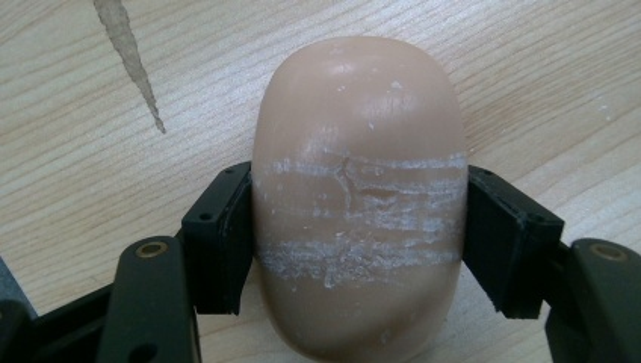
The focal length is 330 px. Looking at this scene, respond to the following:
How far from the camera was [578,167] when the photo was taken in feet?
0.34

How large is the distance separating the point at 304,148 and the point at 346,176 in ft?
0.04

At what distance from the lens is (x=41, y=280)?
0.11 metres

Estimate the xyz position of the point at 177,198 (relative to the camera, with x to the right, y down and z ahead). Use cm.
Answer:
(-4.7, 0.6, 10.7)

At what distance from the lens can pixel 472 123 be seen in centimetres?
10.3

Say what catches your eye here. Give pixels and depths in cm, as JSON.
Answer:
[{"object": "peach soap bar", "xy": [360, 197], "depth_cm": 7.3}]

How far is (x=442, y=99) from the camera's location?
0.08 metres

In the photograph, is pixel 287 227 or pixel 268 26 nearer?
pixel 287 227

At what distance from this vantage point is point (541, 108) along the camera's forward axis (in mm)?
102

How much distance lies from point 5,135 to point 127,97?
43 mm

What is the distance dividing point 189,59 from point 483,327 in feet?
0.43

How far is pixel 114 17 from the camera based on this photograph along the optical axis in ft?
0.33

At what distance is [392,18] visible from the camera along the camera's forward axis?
9.8 centimetres

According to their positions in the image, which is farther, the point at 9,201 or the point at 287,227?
the point at 9,201

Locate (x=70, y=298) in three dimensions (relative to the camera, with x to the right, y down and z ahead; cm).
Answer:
(-8.7, 4.1, 11.4)

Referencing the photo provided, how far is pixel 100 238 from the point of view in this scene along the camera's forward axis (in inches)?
4.34

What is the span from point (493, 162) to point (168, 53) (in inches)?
4.23

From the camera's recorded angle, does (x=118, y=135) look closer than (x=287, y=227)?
No
